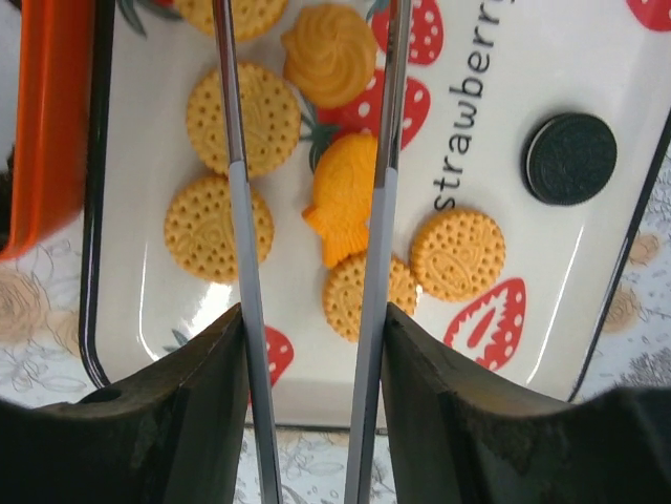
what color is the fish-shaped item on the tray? orange
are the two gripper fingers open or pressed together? open, with a gap between them
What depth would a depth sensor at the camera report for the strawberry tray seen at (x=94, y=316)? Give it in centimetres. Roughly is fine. 20
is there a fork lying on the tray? no
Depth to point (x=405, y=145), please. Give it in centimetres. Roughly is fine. 22
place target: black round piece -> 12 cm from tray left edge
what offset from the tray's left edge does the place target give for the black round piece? 12 cm
